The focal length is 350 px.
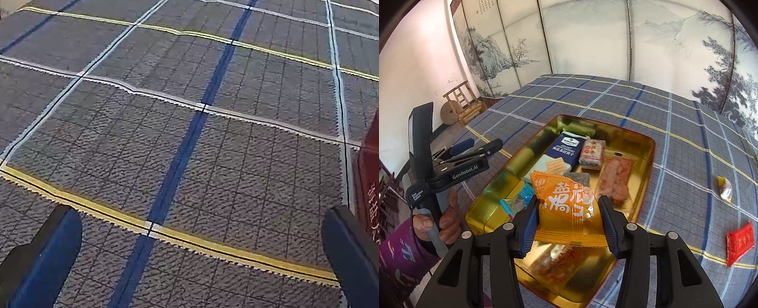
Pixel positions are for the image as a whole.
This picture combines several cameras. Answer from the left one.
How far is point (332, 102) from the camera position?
0.269 m

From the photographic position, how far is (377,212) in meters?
0.159

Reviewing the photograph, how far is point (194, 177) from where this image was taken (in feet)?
0.670

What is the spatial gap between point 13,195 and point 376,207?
0.646 ft

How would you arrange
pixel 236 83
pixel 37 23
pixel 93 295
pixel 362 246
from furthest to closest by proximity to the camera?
1. pixel 37 23
2. pixel 236 83
3. pixel 93 295
4. pixel 362 246

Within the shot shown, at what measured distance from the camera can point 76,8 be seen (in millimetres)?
381

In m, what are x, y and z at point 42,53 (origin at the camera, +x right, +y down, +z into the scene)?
(-0.139, -0.091, 0.301)

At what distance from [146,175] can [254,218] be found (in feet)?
0.215

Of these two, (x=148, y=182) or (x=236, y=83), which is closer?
(x=148, y=182)

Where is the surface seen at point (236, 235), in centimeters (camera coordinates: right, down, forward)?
(2.4, 4.2, 17.8)

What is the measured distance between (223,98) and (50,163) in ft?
0.443

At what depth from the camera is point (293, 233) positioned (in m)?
0.181

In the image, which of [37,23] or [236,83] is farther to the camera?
[37,23]

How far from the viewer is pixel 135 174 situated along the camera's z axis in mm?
204

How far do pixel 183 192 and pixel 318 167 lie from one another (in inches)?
3.45

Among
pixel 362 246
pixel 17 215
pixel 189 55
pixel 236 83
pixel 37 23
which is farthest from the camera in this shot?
pixel 37 23

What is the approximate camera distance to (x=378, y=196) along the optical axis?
0.163 m

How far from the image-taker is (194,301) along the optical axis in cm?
15.1

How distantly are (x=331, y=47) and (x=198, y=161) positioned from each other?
0.750ft

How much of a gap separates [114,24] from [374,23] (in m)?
0.344

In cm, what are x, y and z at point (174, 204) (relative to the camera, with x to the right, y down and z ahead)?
(-0.8, 2.7, 19.1)

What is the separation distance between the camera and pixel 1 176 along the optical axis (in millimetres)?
193

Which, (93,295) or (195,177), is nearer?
(93,295)
